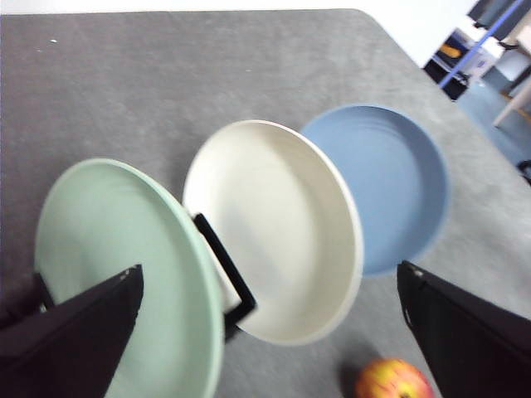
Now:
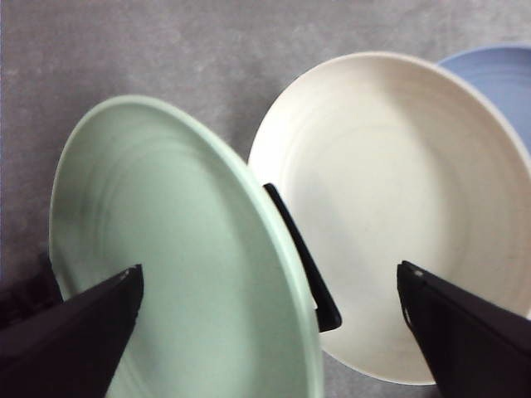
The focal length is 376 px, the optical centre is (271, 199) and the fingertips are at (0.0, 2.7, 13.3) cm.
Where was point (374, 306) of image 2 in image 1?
[282, 294]
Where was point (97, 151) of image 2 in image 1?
[74, 198]
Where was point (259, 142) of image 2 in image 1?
[190, 183]
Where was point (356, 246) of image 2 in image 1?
[265, 252]
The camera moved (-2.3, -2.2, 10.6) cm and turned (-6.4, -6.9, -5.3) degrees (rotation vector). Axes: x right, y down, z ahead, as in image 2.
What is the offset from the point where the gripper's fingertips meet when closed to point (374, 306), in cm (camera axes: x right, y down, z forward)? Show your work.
Same point in image 1: (282, 294)
Lens distortion: small
Corrected for the turn = (282, 294) rotated by (6.4, 6.9, 5.3) degrees = (320, 254)
Shift in x = 320 - 374 = -54 px
Pixels from centre = 320 - 271 = 49 px
Depth = (focal length * move right - pixels from centre * move ahead) / shift = (376 * (-2.3) - 49 * 10.6) / (-54) = (-864.8 - 519.4) / (-54) = -1384.2 / (-54) = 25.6 cm
Right of the camera = (x - centre x) * depth / focal length = (374 - 271) * 25.6 / 376 = 7.0 cm
Down from the camera = (y - centre y) * depth / focal length = (306 - 199) * 25.6 / 376 = 7.3 cm
From the fingertips = (right, down, depth) - fingertips = (7.0, 7.3, 25.6) - (0.0, 2.7, 13.3) = (7.0, 4.6, 12.3) cm
If I closed now, would that point be between the fingertips? no
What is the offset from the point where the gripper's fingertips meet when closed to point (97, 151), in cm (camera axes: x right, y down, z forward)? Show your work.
Same point in image 1: (74, 198)
Lens distortion: small
Corrected for the turn = (74, 198) rotated by (6.4, 6.9, 5.3) degrees = (130, 142)
Shift in x = 130 - 97 = 33 px
Pixels from centre = 130 - 271 = -141 px
Depth = (focal length * move right - pixels from centre * move ahead) / shift = (376 * (-2.3) - (-141) * 10.6) / 33 = (-864.8 - (-1494.6)) / 33 = 629.8 / 33 = 19.1 cm
Right of the camera = (x - centre x) * depth / focal length = (97 - 271) * 19.1 / 376 = -8.8 cm
Down from the camera = (y - centre y) * depth / focal length = (151 - 199) * 19.1 / 376 = -2.4 cm
From the fingertips = (right, down, depth) - fingertips = (-8.8, -2.4, 19.1) - (0.0, 2.7, 13.3) = (-8.8, -5.1, 5.8) cm
If I closed now, would that point be between the fingertips? no
